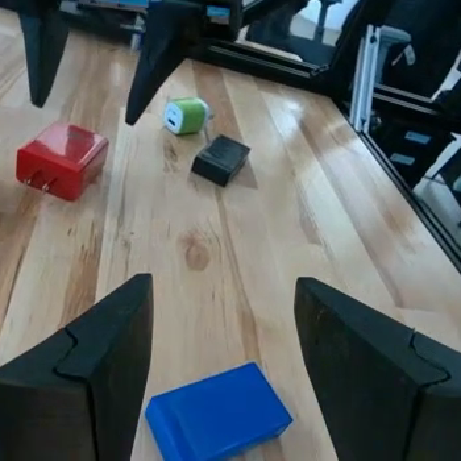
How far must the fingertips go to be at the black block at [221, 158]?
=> ~11.2 in
